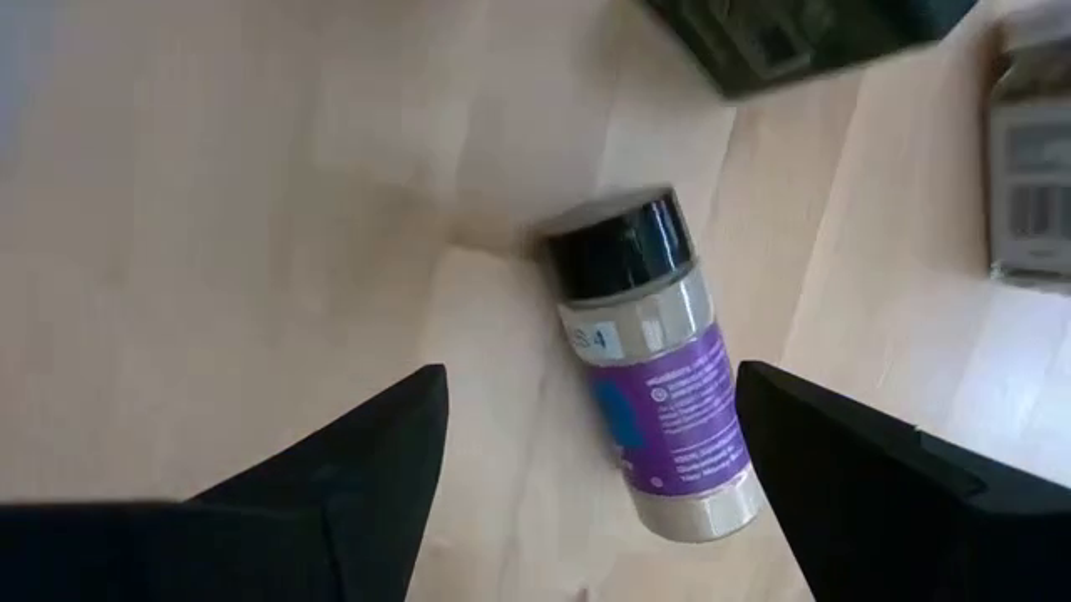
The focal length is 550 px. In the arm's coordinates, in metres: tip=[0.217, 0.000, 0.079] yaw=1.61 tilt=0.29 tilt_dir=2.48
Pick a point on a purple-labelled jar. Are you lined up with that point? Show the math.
Purple-labelled jar: at (633, 308)
Going straight down, the gripper lands at: (517, 319)
Error right in the image ~ 0.026 m
Error up in the image ~ 0.009 m
Image right, in the arm's axes = (cos(yaw), sin(yaw)) = (cos(1.61), sin(1.61)) = (-0.039, 0.999)
Image up, in the arm's axes = (-sin(yaw), cos(yaw)) = (-0.999, -0.039)
Move = error right * image right + error up * image up = 0.026 * (-0.039, 0.999) + 0.009 * (-0.999, -0.039) = (-0.010, 0.026) m
Goal = tip + move = (0.217, 0.000) + (-0.010, 0.026) = (0.207, 0.026) m
Length of the move = sqrt((-0.010)**2 + 0.026**2) = 0.028 m
Lined up (within 0.02 m)? 0.028 >= 0.02, so no
